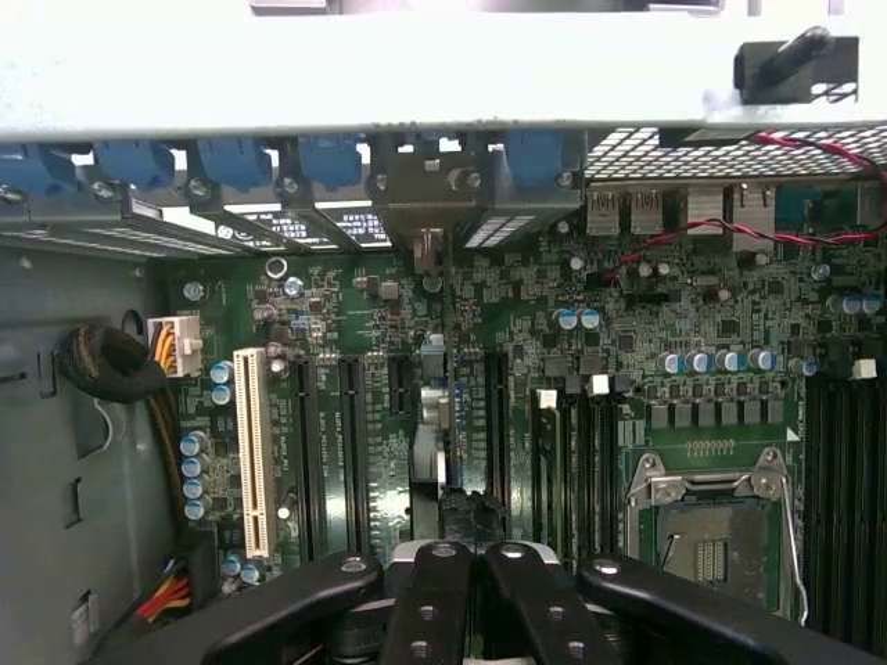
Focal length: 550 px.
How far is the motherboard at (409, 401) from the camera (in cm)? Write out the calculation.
Physical size ≈ 27.7 cm
Endpoints: (179, 391), (810, 420)
Size in the image = √((810 - 179)² + (420 - 391)²) = 632 px
Depth = focal length × physical size / size in the image = 550 × 27.7 / 632 = 24.1 cm
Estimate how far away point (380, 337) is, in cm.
23.2
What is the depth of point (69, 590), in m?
0.17
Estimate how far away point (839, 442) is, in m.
0.24
